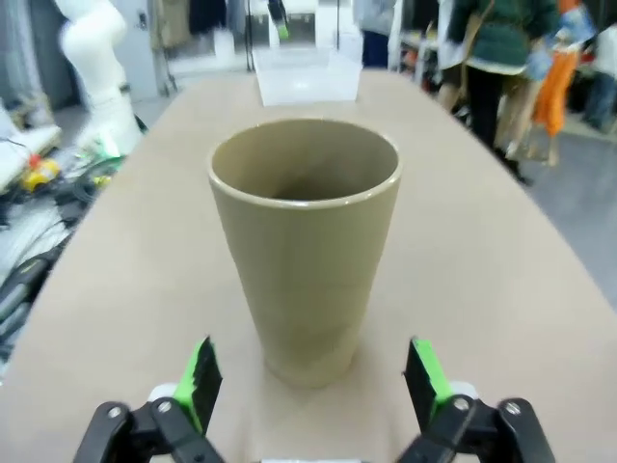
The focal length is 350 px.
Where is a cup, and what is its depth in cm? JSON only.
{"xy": [304, 241], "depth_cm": 13.0}
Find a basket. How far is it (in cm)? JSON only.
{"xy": [306, 78], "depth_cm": 62.5}
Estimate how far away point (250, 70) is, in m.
3.55
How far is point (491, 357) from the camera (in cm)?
23.9
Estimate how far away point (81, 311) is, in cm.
27.5
